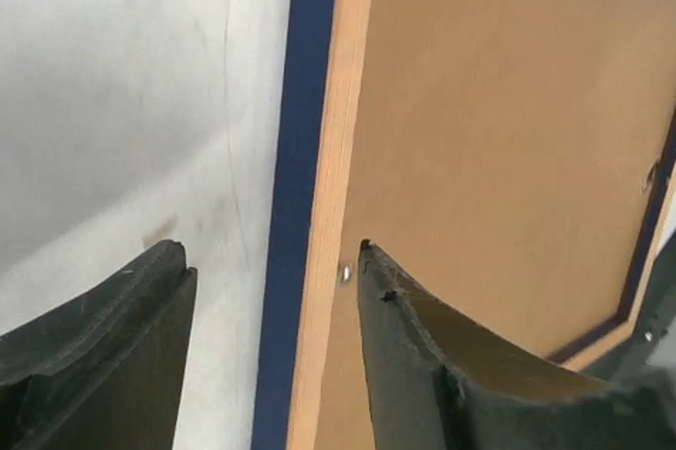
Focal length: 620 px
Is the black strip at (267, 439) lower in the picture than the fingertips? yes
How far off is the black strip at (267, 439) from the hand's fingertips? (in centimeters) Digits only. 11.2
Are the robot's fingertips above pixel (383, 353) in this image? yes
